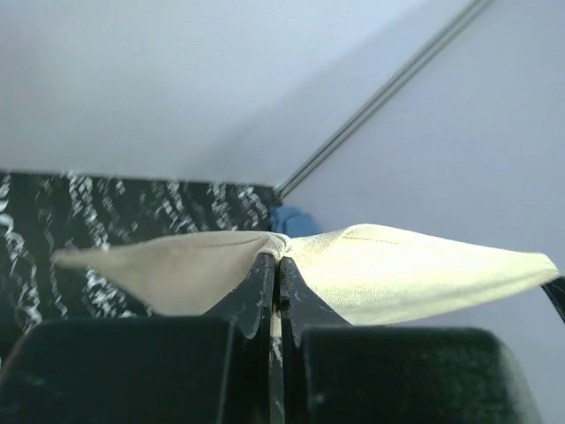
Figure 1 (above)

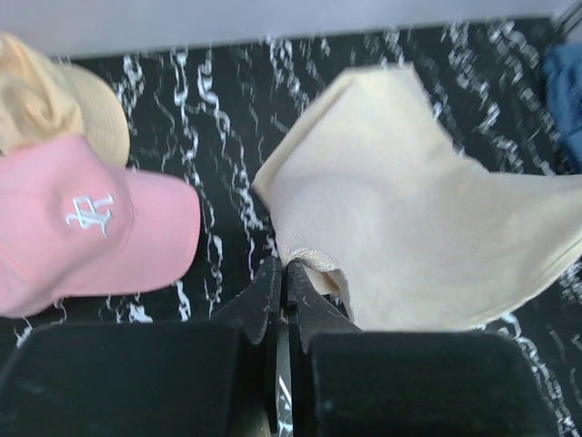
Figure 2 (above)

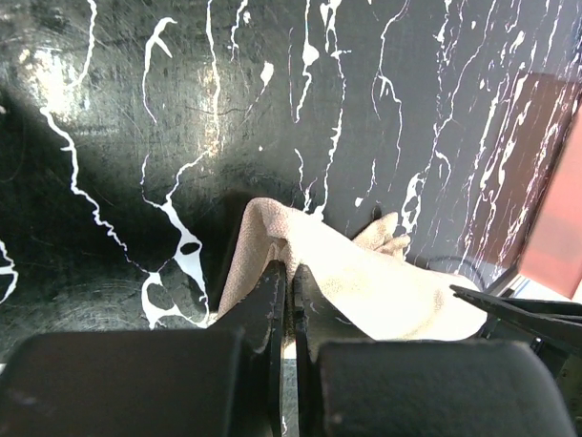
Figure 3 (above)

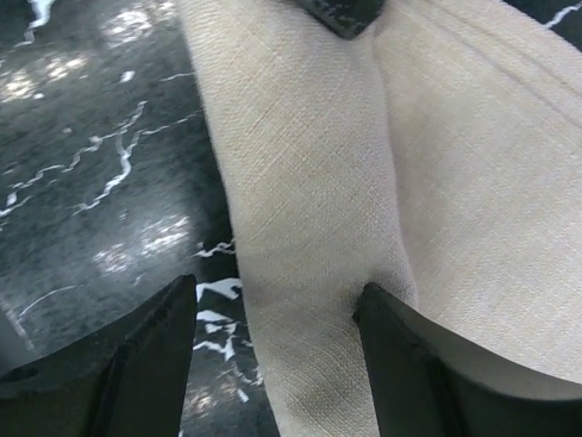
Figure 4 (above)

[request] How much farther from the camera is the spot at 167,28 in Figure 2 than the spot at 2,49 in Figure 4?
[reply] 388 millimeters
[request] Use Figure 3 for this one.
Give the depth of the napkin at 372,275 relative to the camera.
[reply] 205 millimeters
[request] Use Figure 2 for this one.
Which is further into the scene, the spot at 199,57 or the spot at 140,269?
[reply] the spot at 199,57
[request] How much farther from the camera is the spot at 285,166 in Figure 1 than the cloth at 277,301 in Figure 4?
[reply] 924 millimeters
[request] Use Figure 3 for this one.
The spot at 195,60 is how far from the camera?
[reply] 108 millimeters
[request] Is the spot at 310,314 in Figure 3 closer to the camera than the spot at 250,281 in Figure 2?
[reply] yes
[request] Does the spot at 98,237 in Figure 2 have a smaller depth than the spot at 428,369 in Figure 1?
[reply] no
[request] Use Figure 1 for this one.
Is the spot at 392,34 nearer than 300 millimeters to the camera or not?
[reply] no
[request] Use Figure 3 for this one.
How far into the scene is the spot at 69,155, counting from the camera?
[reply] 95 millimeters
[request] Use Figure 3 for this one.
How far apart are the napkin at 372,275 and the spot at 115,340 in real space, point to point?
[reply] 183 millimeters
